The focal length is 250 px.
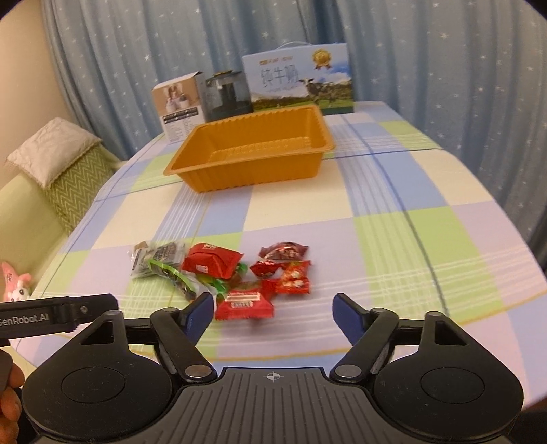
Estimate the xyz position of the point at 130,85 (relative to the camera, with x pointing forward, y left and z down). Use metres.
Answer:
(1.020, 0.748, -0.794)

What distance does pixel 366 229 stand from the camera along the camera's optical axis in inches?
11.97

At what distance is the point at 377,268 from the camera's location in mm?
258

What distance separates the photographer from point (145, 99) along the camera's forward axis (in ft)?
3.456

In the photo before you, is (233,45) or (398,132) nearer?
(398,132)

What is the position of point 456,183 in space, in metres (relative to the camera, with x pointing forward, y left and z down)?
(0.337, -0.304, -0.088)

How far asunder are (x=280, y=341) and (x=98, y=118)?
5.375 ft

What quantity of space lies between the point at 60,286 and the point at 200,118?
564 millimetres

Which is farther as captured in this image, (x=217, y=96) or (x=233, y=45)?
(x=233, y=45)

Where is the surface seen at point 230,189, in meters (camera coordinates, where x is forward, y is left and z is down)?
(0.429, 0.072, -0.080)

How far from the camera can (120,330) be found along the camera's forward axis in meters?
0.070

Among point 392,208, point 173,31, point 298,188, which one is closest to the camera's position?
point 392,208

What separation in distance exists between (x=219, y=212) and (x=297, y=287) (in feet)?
0.647

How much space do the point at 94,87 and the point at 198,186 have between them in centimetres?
133.8

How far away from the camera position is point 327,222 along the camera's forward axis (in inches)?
12.85

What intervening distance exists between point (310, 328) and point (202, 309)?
144mm

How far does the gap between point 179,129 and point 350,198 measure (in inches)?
22.23

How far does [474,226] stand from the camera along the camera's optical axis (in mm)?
264

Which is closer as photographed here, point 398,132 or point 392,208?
point 392,208

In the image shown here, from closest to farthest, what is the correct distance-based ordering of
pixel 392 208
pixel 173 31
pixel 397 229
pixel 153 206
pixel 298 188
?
pixel 397 229
pixel 392 208
pixel 298 188
pixel 153 206
pixel 173 31

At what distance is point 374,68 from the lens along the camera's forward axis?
67.5 centimetres

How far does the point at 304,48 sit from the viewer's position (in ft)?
1.713

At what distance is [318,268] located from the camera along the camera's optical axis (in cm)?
27.6
